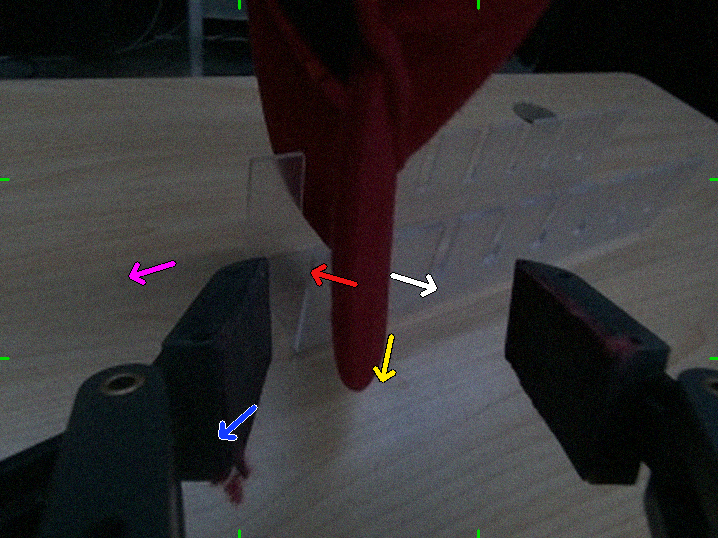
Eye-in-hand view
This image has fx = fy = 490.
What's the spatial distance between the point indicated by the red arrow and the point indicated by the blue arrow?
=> 0.134m
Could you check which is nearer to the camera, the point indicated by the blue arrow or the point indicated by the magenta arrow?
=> The point indicated by the blue arrow
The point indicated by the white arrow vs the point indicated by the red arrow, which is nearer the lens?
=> The point indicated by the red arrow
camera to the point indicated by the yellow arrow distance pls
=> 0.246m
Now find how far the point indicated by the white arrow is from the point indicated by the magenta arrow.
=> 0.164m
